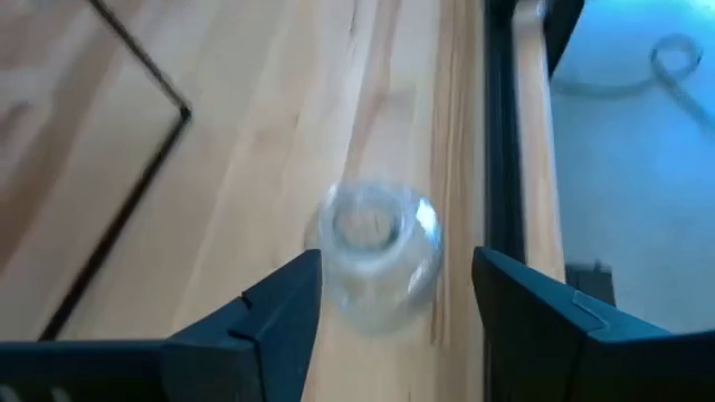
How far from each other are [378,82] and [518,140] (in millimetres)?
119

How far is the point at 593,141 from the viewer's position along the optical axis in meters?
1.215

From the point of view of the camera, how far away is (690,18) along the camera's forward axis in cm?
140.6

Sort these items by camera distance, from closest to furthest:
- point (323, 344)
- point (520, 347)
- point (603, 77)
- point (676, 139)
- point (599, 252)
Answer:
point (520, 347), point (323, 344), point (599, 252), point (676, 139), point (603, 77)

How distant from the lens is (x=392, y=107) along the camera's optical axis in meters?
0.276

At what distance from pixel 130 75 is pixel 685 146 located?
1517 mm

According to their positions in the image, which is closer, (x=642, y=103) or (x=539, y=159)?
(x=539, y=159)

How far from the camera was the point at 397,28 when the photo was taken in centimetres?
31.4

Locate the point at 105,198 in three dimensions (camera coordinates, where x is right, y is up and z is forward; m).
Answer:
(-0.192, 0.002, 0.265)

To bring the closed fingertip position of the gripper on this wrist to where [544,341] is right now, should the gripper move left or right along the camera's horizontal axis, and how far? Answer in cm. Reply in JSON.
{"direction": "right", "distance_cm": 2.4}

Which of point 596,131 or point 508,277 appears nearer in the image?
point 508,277

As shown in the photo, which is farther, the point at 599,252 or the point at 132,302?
the point at 599,252

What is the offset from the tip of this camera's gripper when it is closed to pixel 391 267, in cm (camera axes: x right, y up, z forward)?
(-0.1, -0.6, 2.3)

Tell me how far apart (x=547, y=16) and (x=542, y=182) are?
0.526 feet

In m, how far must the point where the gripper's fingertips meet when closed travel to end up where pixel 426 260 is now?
0.037

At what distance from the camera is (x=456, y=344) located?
19.8 cm

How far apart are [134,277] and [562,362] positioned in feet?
0.834

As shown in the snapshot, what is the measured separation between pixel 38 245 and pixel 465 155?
30.8 centimetres

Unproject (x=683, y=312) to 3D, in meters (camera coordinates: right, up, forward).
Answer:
(0.851, -0.298, 0.957)

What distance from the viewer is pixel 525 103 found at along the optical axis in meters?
0.249

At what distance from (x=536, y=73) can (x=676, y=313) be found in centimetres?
106.5

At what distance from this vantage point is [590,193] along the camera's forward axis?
113.5 cm

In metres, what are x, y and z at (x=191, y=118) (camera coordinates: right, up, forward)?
(-0.141, 0.066, 0.292)

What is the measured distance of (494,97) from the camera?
0.847ft

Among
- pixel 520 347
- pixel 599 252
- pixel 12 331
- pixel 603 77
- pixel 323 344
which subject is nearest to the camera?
pixel 520 347

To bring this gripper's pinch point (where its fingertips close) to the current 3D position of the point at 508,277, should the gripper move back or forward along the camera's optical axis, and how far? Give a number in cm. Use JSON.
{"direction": "back", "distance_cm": 2.7}

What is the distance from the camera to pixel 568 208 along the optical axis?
44.24 inches
